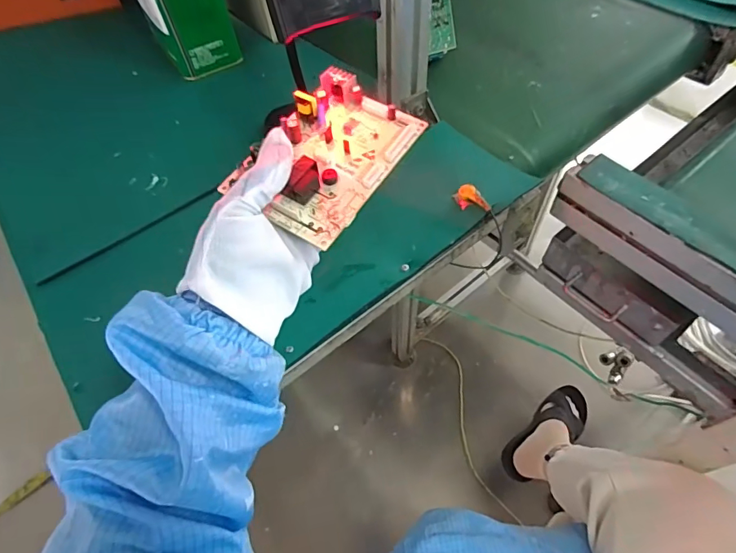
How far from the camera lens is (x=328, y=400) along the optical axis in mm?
1076

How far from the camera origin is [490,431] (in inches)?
41.23

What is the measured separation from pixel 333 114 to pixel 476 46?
12.84 inches

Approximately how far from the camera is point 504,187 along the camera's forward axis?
431mm

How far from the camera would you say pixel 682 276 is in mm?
388

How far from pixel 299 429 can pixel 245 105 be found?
74.5cm

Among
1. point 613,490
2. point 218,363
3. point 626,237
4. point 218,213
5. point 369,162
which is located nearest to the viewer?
point 218,363

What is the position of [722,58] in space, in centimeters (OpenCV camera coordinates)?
(47.9, -29.4, 59.9)

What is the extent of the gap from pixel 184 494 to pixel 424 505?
89.0 centimetres

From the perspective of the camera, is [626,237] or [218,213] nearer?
[218,213]

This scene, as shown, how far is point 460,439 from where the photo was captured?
40.84 inches

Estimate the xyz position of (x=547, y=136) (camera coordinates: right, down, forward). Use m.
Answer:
(0.203, -0.158, 0.501)

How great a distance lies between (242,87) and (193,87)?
69 mm

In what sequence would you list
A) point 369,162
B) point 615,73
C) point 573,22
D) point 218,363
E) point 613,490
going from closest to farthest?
point 218,363, point 369,162, point 613,490, point 615,73, point 573,22

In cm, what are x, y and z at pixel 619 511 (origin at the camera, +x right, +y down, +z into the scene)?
(25.9, 24.2, 45.7)

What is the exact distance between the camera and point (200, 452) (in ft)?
0.755

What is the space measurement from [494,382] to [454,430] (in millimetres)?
163

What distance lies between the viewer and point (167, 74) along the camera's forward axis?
2.028 ft

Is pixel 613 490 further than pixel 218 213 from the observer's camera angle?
Yes

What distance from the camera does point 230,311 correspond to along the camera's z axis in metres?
0.271

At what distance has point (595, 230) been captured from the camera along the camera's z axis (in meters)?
0.437

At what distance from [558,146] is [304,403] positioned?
0.810 meters

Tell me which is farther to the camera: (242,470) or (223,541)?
(242,470)
